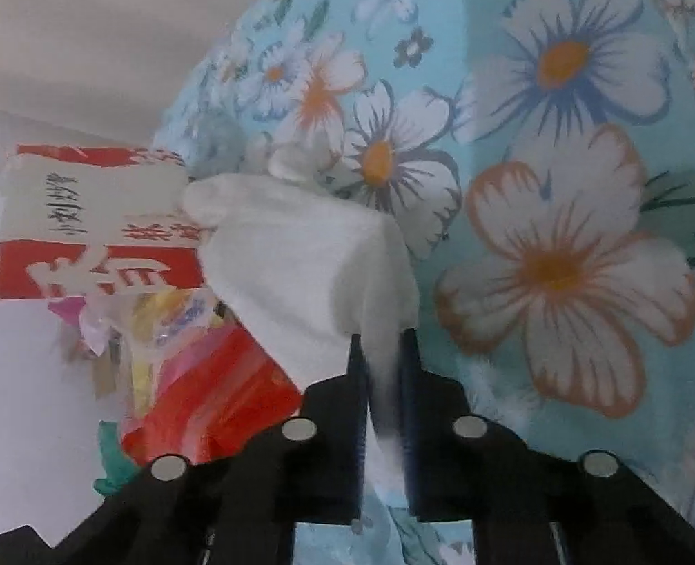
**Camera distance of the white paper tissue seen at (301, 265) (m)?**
0.13 metres

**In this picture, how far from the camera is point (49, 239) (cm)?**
13 centimetres

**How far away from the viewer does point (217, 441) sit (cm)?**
14 centimetres

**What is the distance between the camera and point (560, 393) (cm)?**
9 centimetres

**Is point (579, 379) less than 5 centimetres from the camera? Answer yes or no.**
no

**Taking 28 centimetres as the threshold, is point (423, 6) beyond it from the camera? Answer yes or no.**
no

